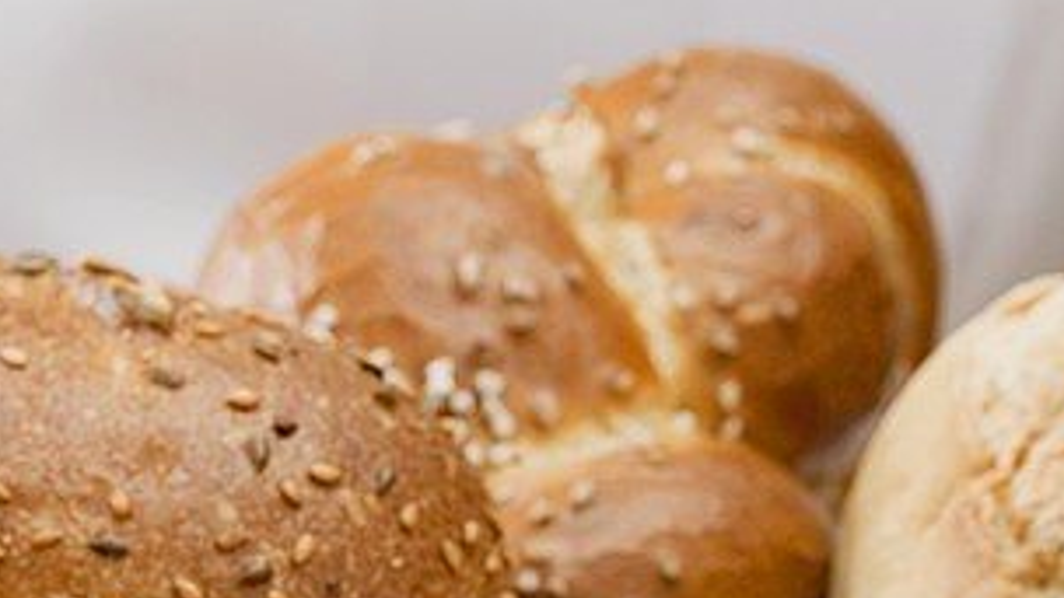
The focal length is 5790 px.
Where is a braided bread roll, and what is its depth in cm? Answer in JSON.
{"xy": [628, 340], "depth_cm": 71.1}
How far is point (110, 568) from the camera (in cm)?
61.1
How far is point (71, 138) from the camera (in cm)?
85.3
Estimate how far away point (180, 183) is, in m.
0.86
